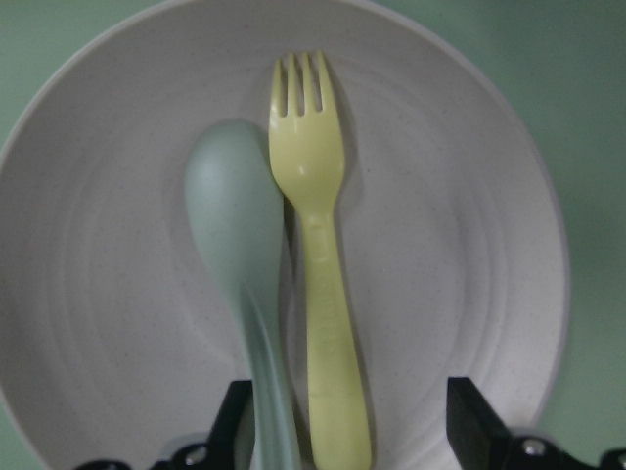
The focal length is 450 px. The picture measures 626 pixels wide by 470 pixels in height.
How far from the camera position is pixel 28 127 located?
0.149 m

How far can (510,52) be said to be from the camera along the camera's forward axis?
169 millimetres

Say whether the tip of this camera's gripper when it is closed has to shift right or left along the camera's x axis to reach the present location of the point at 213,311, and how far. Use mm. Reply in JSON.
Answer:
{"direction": "left", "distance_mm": 52}

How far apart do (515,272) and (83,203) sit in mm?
160

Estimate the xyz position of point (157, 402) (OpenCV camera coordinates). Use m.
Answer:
(-0.062, 0.066, 0.181)

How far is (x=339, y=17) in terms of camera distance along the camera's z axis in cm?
15.0

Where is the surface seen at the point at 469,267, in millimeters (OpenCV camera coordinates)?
(58, 12, 171)

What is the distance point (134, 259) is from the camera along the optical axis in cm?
17.5

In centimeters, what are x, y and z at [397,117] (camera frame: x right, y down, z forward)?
(3.0, -4.4, 16.6)

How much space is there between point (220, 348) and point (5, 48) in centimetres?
14.4

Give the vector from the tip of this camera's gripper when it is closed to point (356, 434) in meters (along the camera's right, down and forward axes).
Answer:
(0.004, 0.016, 0.009)

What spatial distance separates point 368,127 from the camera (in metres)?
0.168

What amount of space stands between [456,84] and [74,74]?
124mm

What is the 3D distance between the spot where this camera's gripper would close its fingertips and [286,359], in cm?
3.1

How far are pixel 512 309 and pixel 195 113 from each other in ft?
0.450

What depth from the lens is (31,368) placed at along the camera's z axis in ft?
0.551

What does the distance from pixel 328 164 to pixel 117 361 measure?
4.47 inches

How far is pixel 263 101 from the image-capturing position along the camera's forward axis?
0.168 metres

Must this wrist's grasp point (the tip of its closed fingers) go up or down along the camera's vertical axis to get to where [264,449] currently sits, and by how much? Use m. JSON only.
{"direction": "down", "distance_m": 0.027}

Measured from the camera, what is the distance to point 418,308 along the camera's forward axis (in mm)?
175

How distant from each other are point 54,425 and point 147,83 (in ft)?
0.429

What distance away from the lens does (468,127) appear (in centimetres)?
15.6
